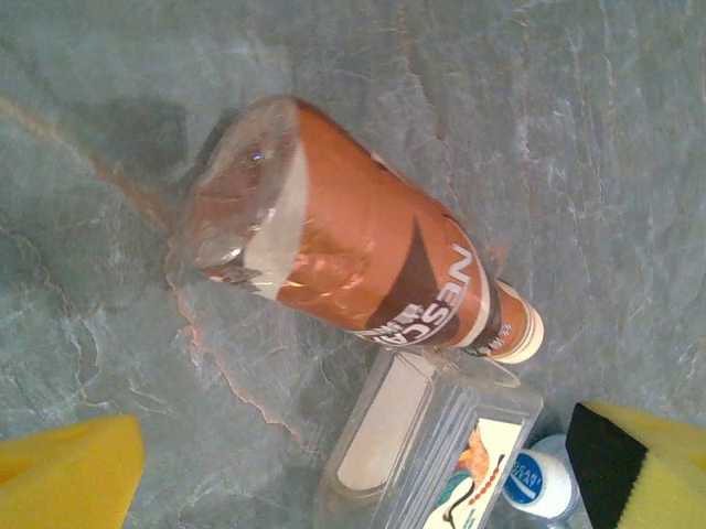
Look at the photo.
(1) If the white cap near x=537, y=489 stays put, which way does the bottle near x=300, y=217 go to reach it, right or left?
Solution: Right.
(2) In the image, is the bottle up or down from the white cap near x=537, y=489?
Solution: Up.
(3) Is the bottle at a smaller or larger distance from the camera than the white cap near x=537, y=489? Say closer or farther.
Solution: Closer.
